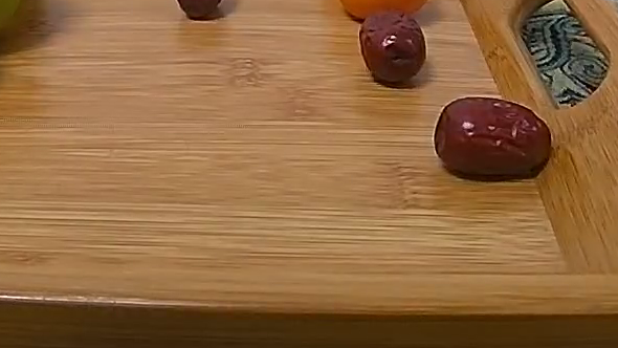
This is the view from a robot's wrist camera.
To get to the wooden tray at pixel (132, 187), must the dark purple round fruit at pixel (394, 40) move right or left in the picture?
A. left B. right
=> A
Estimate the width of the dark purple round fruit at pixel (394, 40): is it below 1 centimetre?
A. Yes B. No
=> B
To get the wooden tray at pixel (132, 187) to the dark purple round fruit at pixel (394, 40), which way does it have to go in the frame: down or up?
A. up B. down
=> A
